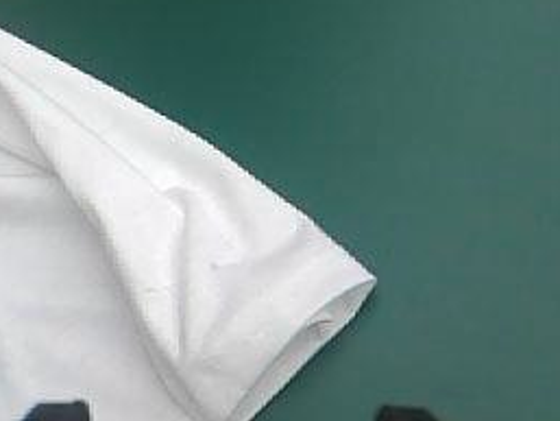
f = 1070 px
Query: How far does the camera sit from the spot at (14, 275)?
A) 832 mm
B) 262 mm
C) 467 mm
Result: C
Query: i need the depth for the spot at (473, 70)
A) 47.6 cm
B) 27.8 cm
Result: A
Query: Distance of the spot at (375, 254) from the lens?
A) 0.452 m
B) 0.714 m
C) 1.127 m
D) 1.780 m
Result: A
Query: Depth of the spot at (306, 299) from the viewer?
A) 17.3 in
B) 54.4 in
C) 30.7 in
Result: A
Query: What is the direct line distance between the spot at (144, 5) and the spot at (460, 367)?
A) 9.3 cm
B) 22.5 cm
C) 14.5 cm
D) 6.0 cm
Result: B
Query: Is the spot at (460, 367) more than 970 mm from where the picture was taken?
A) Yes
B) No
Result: B
